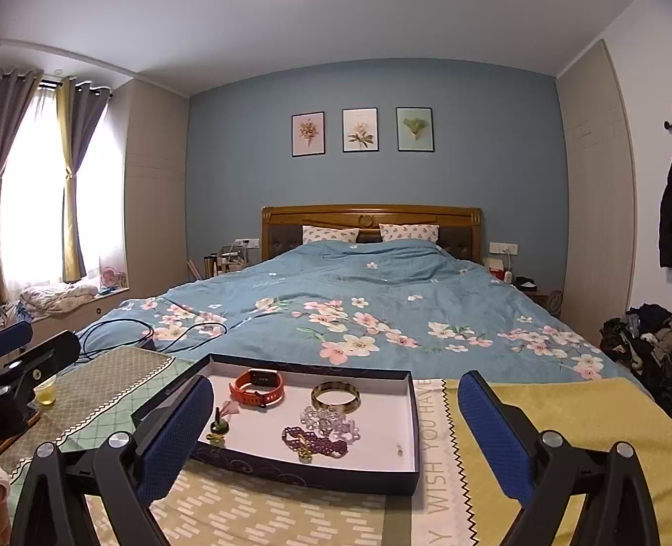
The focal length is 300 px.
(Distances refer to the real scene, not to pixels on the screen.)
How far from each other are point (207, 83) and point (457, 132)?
94.46 inches

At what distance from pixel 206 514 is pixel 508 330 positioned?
0.93 meters

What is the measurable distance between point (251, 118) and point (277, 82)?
426mm

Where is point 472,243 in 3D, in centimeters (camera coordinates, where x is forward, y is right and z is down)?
(215.4, 104.3, -24.0)

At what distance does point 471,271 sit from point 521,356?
1178 mm

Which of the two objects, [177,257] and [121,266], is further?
[177,257]

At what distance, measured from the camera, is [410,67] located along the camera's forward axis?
212.5 centimetres

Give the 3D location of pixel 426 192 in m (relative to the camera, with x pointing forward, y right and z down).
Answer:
(2.282, 0.720, -0.648)

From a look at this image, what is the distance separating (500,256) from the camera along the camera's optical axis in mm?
2207

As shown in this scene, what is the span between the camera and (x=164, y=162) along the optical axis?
95.87 inches

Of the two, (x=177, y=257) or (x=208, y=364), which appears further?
(x=177, y=257)

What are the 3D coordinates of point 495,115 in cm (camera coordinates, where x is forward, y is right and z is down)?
(202.9, 132.7, -134.0)

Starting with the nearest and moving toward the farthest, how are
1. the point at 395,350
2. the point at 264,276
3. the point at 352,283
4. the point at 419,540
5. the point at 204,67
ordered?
the point at 419,540
the point at 395,350
the point at 352,283
the point at 264,276
the point at 204,67

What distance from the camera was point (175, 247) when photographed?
270.4 cm

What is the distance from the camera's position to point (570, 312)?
194.4 centimetres

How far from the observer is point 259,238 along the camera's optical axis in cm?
265.1

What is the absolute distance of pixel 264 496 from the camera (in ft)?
0.66

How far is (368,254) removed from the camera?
2.06m

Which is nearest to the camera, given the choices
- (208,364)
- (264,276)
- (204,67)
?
(208,364)

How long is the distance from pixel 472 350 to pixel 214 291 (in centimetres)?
109.8

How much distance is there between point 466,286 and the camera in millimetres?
1389

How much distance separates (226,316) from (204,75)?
2.52m

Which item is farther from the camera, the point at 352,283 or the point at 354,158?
the point at 354,158
